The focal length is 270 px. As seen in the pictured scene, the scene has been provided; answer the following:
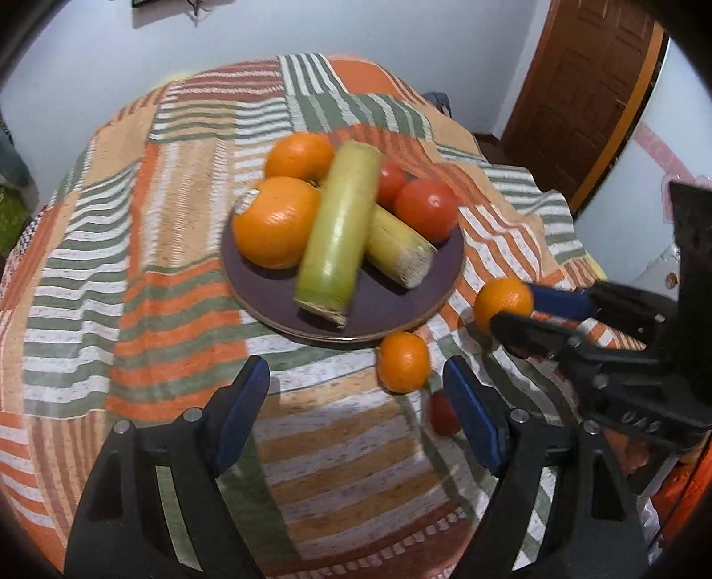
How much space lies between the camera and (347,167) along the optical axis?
155 mm

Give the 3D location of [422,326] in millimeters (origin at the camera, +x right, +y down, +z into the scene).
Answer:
(44, 26, 178)

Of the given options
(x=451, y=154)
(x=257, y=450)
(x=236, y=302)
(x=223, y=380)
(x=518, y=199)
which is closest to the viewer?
(x=257, y=450)

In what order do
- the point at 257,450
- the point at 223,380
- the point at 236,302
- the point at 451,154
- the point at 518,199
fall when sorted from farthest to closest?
the point at 451,154
the point at 518,199
the point at 236,302
the point at 223,380
the point at 257,450

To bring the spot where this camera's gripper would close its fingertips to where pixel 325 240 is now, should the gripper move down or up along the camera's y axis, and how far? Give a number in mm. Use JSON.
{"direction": "up", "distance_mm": 60}

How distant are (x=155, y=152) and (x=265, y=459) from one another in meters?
0.331

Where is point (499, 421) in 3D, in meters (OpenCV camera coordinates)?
(0.044, 0.041, 0.069)

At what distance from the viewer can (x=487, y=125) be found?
1692 mm

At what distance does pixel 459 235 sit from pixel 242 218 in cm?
16.3

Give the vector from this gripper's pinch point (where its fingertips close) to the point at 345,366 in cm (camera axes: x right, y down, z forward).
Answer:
(-0.7, 1.3, 2.9)

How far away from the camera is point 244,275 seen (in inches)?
7.10

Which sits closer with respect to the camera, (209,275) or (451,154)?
(209,275)

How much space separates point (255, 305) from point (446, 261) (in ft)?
0.455

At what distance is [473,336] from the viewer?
172 millimetres

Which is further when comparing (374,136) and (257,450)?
(374,136)

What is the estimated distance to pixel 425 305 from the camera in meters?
0.177

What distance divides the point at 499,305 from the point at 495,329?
0.53 inches

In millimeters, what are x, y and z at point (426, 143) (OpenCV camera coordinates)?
(105, -218, 366)

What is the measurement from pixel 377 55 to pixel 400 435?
1478mm

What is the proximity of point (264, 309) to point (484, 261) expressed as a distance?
0.172 m

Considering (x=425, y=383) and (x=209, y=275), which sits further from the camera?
(x=209, y=275)

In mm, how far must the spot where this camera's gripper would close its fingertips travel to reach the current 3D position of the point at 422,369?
37

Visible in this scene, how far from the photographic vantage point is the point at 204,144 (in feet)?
0.845

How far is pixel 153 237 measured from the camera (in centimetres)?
17.9

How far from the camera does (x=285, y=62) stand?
0.394 meters

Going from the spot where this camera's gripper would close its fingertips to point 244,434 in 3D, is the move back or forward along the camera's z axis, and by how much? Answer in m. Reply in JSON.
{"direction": "back", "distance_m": 0.052}

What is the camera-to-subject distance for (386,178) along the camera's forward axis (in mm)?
202
